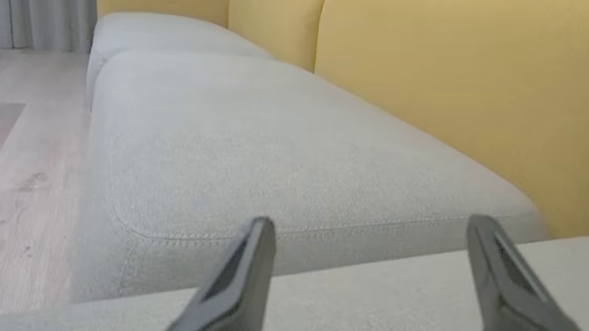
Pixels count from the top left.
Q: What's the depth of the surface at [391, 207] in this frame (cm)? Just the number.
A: 54.3
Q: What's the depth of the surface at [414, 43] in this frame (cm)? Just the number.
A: 103.3
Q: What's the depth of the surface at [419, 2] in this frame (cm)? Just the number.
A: 102.2
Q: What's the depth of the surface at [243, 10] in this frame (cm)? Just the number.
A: 233.9
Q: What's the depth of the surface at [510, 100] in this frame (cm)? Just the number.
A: 75.2
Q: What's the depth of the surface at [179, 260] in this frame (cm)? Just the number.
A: 45.4
